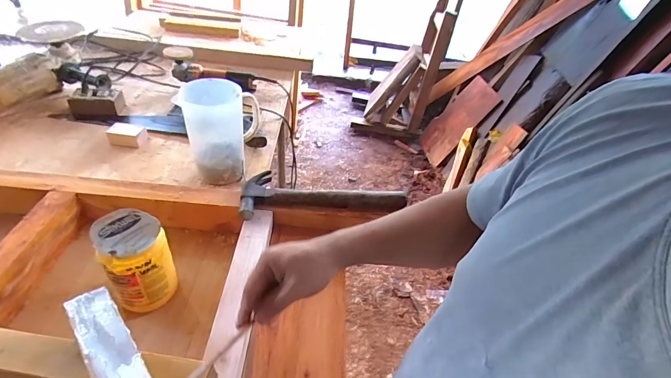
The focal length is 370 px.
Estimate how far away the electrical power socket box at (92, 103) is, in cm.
103.7
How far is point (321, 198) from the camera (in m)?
0.759
